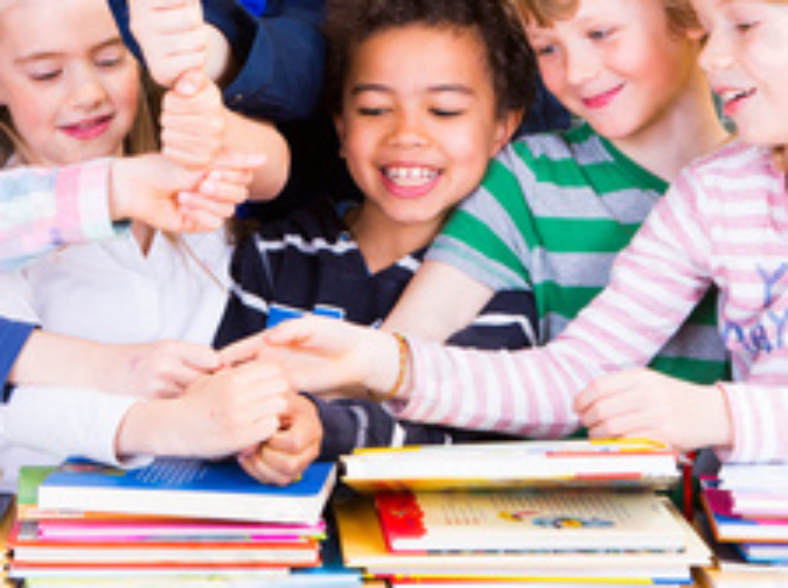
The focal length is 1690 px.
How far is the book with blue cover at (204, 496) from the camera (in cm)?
136.5
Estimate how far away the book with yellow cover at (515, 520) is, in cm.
138.6
